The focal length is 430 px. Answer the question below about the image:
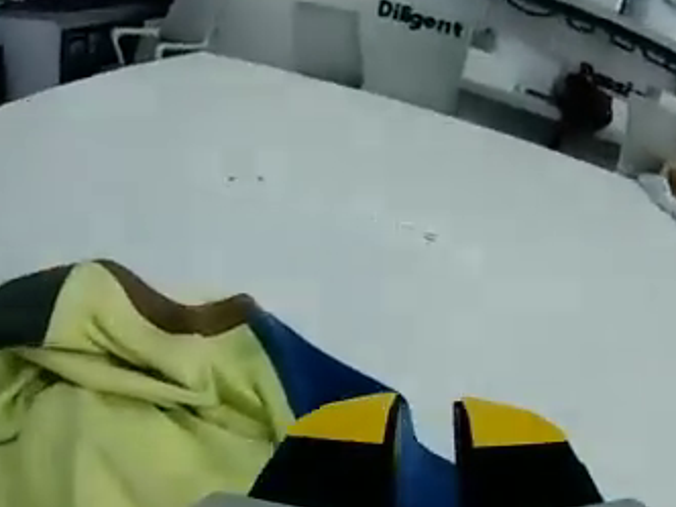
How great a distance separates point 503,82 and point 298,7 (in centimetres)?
101.7

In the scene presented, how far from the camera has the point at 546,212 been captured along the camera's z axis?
573mm

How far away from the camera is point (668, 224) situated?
0.656 m

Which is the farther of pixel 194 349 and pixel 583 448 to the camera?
pixel 583 448

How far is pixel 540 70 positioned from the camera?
189.0 cm

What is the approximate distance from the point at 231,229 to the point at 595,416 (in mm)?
350

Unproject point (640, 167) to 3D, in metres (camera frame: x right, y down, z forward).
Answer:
(1.120, -0.298, 1.295)

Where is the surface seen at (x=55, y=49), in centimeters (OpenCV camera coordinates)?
(-142.4, -90.1, 158.5)

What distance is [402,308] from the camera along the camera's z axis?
34.9 cm

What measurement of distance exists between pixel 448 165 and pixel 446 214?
6.97 inches

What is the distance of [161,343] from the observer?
0.684 feet

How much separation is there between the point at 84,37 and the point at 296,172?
1.964m

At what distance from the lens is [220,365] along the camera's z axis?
230 mm

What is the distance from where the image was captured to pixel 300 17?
167.9 cm

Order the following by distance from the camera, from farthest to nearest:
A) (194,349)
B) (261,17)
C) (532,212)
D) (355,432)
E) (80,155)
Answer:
(261,17), (532,212), (80,155), (194,349), (355,432)

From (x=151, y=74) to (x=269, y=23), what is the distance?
1869 mm

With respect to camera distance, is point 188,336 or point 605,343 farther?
point 605,343

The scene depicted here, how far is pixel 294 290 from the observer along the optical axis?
1.127ft

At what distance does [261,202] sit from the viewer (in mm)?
447

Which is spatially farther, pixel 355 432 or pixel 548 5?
pixel 548 5

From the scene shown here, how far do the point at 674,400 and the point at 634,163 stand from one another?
52.60 inches

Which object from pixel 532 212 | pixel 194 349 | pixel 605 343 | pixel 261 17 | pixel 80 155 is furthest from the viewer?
pixel 261 17

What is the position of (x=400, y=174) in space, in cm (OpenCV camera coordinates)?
(8.5, -10.9, 58.0)
